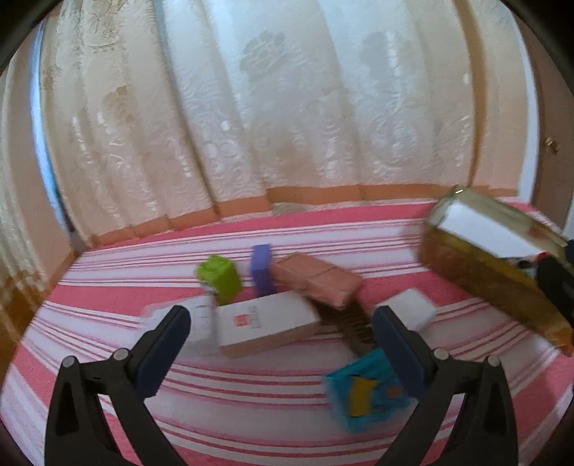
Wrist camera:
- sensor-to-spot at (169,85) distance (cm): 22.1
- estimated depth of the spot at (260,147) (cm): 32.9
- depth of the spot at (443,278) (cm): 19.3
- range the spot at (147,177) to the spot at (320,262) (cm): 31.8
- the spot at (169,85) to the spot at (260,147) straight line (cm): 18.0
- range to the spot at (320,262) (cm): 19.9
